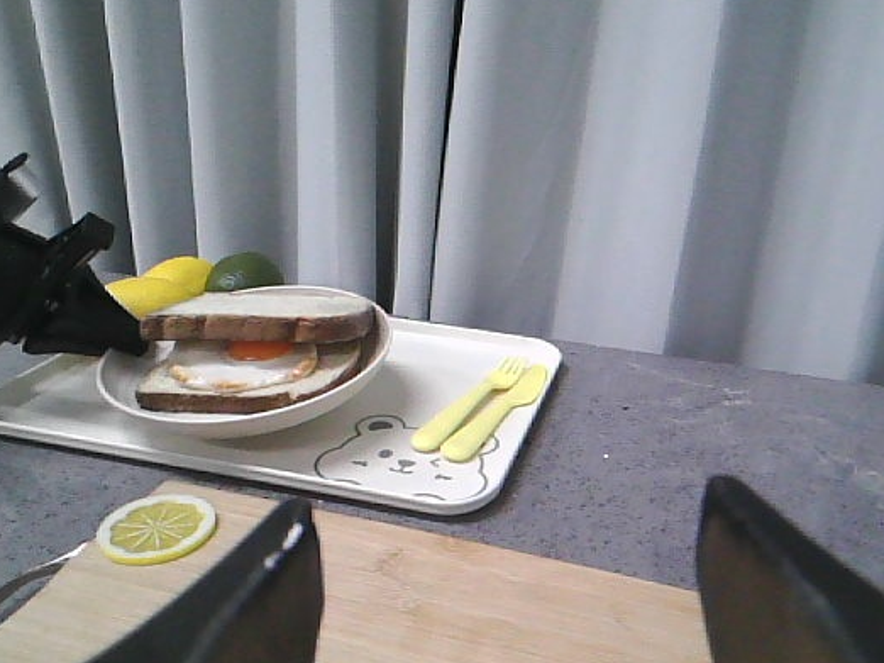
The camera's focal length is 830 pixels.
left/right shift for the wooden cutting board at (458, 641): 24 mm left
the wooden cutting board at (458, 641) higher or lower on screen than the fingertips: lower
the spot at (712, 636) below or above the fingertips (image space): below
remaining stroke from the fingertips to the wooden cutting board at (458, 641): 211 mm
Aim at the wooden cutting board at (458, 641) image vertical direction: down
